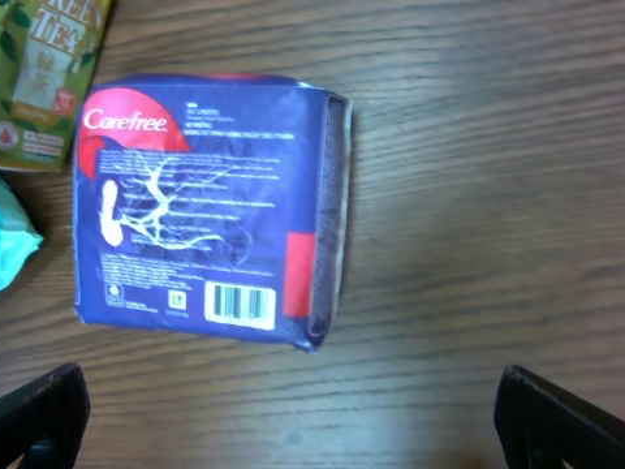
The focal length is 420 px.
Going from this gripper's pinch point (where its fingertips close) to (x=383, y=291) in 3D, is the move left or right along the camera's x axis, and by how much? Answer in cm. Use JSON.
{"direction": "right", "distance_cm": 4.3}

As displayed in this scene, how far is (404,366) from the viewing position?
23.4 centimetres

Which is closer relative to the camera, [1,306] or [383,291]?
[383,291]

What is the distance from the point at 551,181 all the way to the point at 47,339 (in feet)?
1.033

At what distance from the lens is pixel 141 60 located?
9.39 inches

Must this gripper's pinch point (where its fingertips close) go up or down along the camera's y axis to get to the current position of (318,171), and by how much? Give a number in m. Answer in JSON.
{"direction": "up", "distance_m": 0.061}

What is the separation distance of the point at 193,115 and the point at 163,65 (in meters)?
0.080

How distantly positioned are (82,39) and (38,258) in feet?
0.461

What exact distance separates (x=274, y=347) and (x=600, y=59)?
21.9 centimetres

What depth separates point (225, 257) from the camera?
185 millimetres

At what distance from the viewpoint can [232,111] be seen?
0.584 feet

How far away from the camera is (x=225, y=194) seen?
7.09 inches

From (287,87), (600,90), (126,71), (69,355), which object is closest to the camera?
(287,87)

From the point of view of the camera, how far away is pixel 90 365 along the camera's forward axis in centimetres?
26.9

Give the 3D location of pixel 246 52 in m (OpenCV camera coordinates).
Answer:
(-0.036, -0.099, 0.228)

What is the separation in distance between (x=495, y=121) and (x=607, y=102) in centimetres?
4.9

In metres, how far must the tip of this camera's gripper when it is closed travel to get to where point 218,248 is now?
0.101

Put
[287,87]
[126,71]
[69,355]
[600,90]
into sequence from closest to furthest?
[287,87]
[600,90]
[126,71]
[69,355]

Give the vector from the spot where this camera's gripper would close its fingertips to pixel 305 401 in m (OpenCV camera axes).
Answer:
(0.001, 0.063, 0.151)

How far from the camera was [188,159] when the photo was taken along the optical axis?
181mm

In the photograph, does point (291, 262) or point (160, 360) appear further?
point (160, 360)

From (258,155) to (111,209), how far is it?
73mm

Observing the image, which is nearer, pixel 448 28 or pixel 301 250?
pixel 301 250

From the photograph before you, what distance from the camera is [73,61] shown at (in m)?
0.228

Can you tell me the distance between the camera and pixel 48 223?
0.858ft

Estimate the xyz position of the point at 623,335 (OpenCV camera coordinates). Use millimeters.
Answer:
(151, 49, 213)

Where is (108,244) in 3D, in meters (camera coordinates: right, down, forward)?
(-0.096, 0.005, 0.193)
